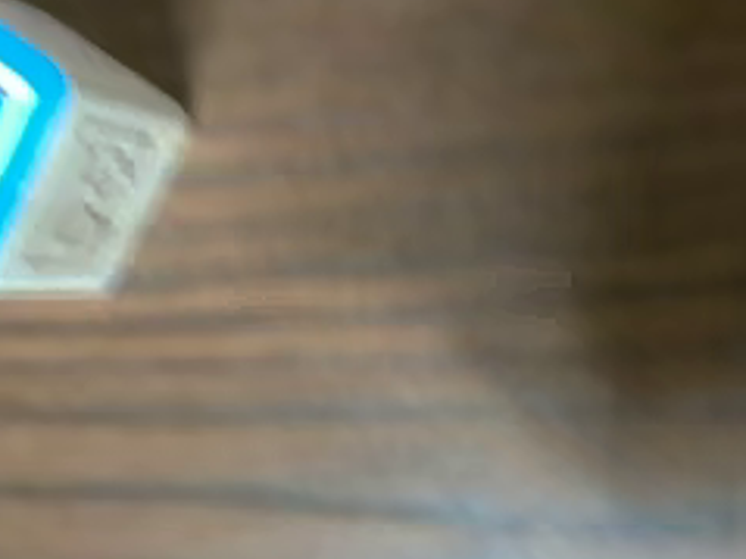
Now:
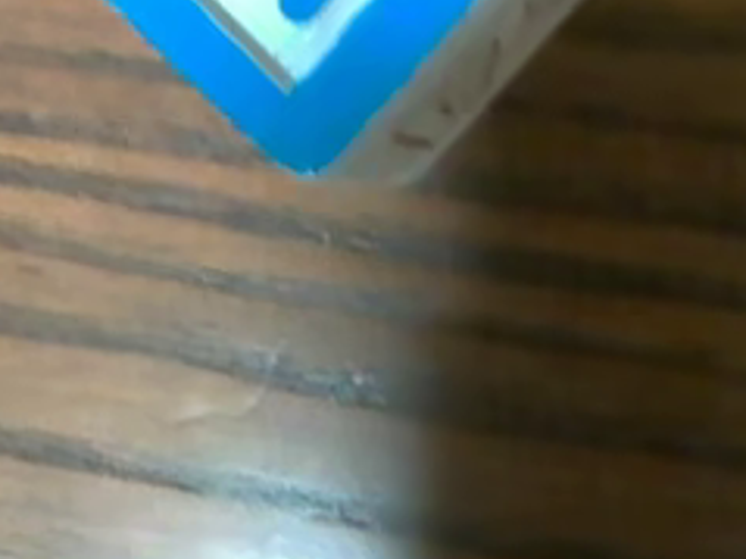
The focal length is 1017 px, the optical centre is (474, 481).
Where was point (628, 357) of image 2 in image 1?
[255, 365]
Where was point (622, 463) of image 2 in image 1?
[268, 430]
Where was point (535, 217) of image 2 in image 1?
[185, 294]
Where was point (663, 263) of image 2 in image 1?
[259, 306]
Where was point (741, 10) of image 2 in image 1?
[264, 156]
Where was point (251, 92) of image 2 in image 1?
out of view
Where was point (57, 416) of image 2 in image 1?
out of view
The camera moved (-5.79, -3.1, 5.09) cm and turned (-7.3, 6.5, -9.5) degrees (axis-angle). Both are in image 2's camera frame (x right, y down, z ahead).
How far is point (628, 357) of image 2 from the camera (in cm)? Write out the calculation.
Match in image 1: (255, 365)
Lens distortion: small
Corrected for the turn = (255, 365) rotated by (7.3, -6.5, 9.5) degrees = (159, 179)
Disparity in x = 159 − 628 = -469 px
Pixels from centre = 159 − 474 = -315 px
Depth = (focal length × move right − pixels from centre × move ahead) / disparity = (1017 × (-5.79) − (-315) × 5.09) / (-469) = (-5888.43 − (-1603.35)) / (-469) = -4285.08 / (-469) = 9.1 cm
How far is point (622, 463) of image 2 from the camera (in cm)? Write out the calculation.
Match in image 1: (268, 430)
Lens distortion: small
Corrected for the turn = (268, 430) rotated by (7.3, -6.5, 9.5) degrees = (163, 250)
Disparity in x = 163 − 622 = -459 px
Pixels from centre = 163 − 474 = -311 px
Depth = (focal length × move right − pixels from centre × move ahead) / disparity = (1017 × (-5.79) − (-311) × 5.09) / (-459) = (-5888.43 − (-1582.99)) / (-459) = -4305.44 / (-459) = 9.4 cm
